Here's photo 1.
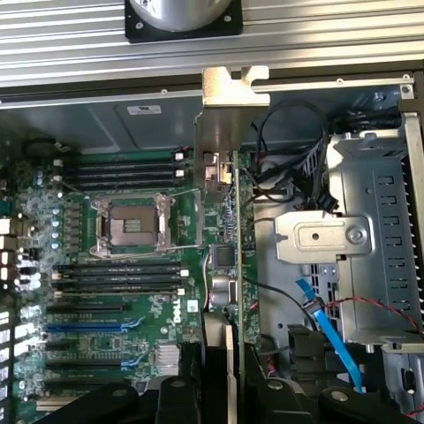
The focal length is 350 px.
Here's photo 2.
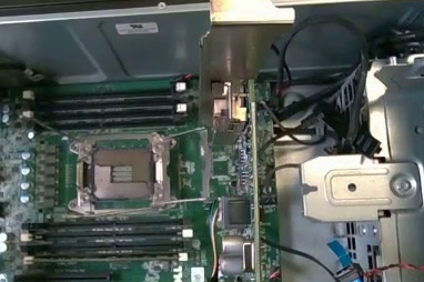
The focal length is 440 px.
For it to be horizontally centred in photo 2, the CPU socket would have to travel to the right.
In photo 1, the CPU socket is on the left.
